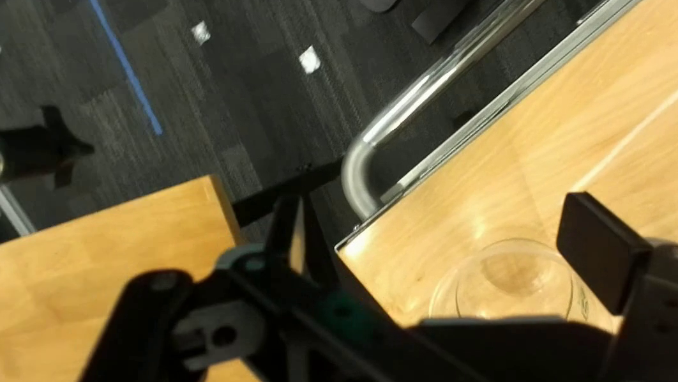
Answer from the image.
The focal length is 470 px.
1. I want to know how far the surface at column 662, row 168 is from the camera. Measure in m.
roughly 0.29 m
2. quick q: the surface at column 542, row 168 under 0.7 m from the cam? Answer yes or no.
yes
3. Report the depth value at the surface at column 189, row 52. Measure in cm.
roughly 145 cm
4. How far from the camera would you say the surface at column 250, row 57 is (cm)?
roughly 138 cm
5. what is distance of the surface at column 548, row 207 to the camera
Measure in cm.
roughly 32 cm
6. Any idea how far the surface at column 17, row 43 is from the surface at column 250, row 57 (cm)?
roughly 91 cm
